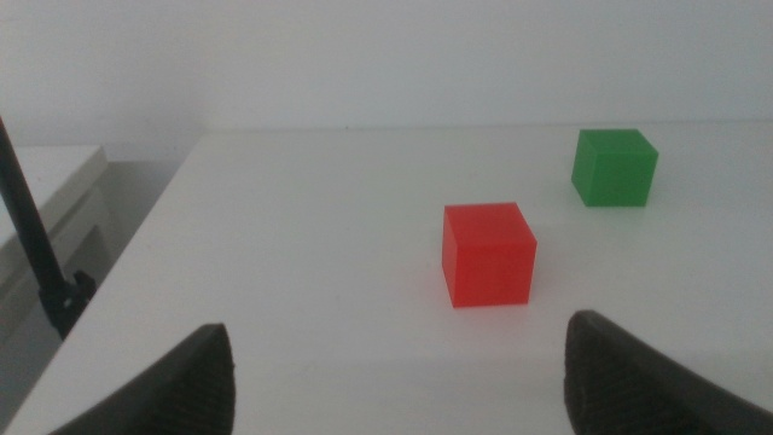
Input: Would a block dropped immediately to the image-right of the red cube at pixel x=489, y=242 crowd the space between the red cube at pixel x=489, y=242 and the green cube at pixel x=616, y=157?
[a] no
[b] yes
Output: [b]
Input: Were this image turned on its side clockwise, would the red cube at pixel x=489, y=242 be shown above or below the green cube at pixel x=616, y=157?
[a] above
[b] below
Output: [a]
